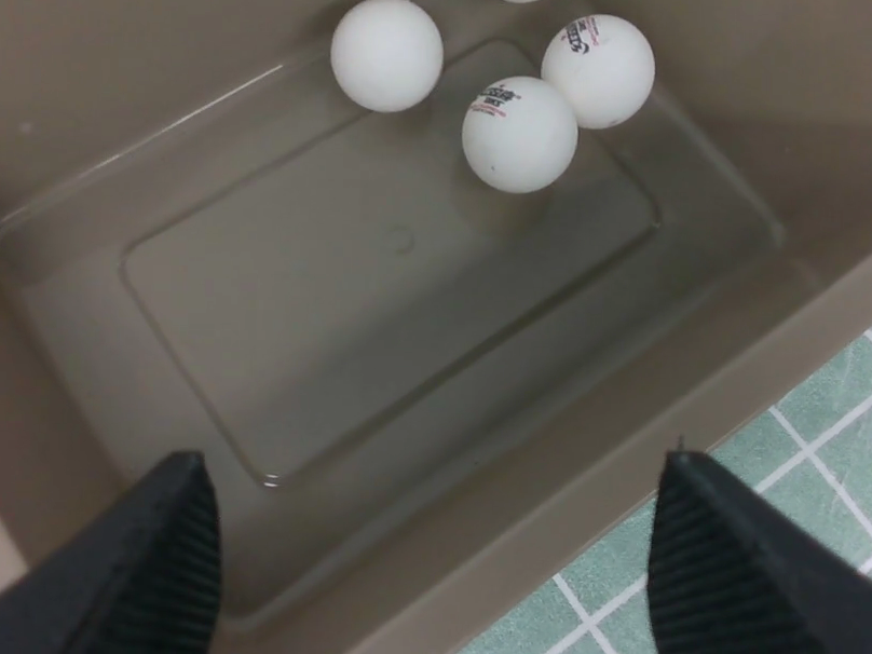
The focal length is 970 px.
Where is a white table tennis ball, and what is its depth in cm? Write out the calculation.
Location: (520, 132)
Edge pixels: (519, 77), (519, 192)
Apparent span = 192 − 77 = 115 px
Actual span ≈ 3.9 cm
Distance = focal length × actual span / apparent span = 970 × 3.9 / 115 = 32.9 cm
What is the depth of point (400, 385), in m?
0.324
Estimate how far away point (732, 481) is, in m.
0.106
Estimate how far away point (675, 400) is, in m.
0.239
